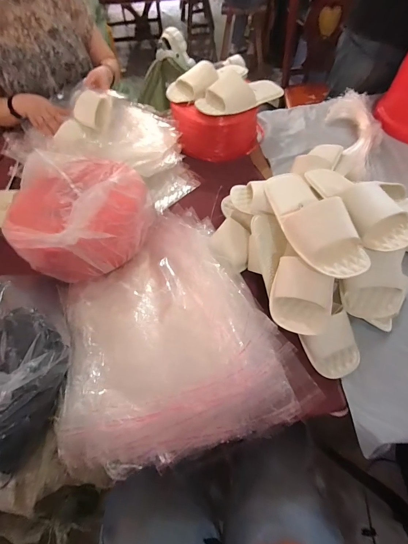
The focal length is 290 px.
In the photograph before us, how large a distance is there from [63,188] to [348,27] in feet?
3.201

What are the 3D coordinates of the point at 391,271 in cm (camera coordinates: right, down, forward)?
(33.9, 0.0, 52.9)

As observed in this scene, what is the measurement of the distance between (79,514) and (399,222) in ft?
3.064

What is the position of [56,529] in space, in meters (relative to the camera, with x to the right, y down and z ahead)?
(-0.305, 0.533, 0.605)

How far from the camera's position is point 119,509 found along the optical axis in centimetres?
52.4

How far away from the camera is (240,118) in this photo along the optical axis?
0.798 metres

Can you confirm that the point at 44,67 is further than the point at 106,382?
Yes

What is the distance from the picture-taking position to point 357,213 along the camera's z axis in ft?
1.712

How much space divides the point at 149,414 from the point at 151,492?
168 millimetres

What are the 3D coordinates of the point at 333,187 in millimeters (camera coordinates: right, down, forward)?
(276, -180, 619)

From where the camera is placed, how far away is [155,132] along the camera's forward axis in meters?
0.862

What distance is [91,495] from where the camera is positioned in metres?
0.710

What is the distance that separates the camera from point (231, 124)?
0.810 metres

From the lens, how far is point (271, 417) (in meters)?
0.495

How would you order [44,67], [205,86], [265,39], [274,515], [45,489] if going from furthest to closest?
[265,39] → [44,67] → [205,86] → [274,515] → [45,489]

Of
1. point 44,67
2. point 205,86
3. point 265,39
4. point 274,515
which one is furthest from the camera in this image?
point 265,39

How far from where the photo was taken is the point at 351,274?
484 mm

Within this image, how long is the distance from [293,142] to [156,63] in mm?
767

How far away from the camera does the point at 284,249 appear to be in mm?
620

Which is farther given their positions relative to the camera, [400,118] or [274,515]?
[400,118]

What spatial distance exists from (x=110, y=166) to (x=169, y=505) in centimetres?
68.3

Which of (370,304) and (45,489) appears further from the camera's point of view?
(370,304)

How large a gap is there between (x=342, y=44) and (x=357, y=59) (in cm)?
7.2
